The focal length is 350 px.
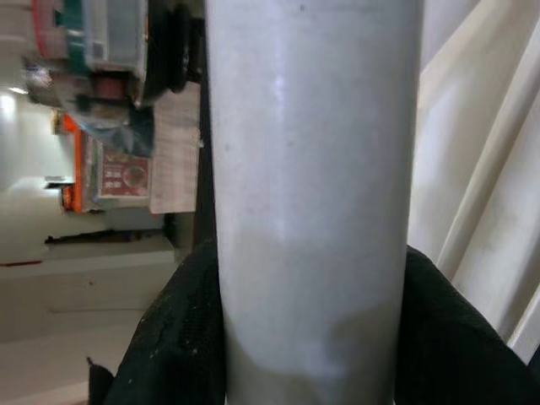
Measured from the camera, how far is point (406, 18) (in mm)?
54

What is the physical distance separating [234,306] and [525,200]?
148mm

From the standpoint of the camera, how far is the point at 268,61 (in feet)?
0.18

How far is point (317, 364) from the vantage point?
60 millimetres

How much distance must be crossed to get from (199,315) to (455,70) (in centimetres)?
20.3

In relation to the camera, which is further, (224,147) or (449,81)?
(449,81)

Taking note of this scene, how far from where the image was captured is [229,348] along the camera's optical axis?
68mm

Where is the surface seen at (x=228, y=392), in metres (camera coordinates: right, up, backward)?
(-0.009, -0.039, -0.069)

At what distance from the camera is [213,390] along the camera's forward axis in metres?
0.06

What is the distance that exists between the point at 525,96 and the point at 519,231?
0.06 meters

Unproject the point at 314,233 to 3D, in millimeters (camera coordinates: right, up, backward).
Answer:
(7, -5, -56)

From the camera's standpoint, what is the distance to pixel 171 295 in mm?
67

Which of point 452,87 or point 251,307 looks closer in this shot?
point 251,307

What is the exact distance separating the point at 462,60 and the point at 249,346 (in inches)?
7.92

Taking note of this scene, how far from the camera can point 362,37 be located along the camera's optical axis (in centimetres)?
5.2

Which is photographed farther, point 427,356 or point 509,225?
point 509,225

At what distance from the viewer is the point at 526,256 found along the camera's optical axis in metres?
0.15

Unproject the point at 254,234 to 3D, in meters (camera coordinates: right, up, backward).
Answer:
(-0.003, -0.006, -0.059)

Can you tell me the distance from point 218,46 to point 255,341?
0.176ft

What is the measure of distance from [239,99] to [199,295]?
3.8cm

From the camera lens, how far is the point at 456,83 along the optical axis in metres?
0.20
